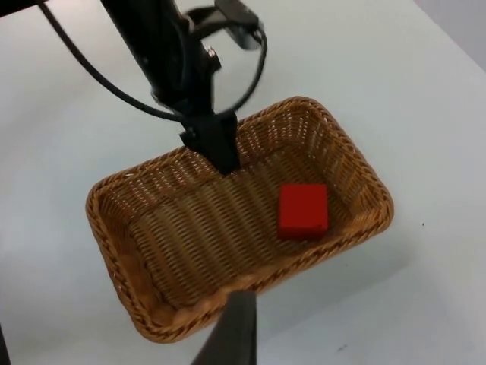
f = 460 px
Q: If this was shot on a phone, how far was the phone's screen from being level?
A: 29 deg.
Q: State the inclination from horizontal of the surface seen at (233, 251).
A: 1 deg.
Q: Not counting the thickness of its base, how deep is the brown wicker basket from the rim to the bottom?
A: 0.053m.
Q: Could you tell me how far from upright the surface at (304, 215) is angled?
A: 88 deg.
